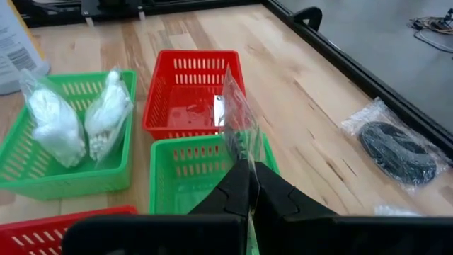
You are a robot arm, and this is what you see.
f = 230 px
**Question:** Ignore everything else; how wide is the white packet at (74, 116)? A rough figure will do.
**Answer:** 46mm

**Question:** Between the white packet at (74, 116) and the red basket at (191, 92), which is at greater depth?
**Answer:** the red basket

